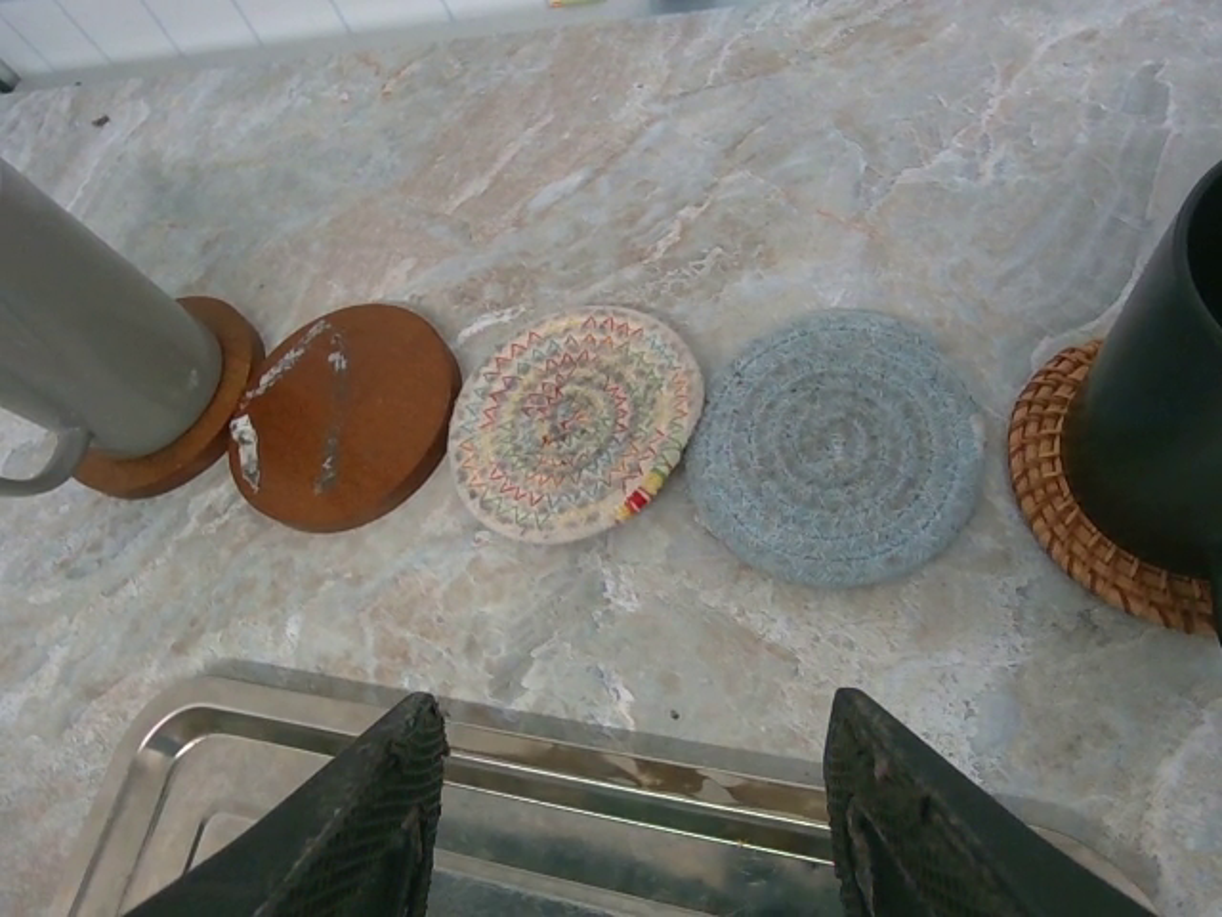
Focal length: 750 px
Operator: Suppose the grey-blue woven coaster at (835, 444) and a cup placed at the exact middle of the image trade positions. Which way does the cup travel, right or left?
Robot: Right
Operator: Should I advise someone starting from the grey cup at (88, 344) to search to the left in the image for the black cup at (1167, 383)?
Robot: No
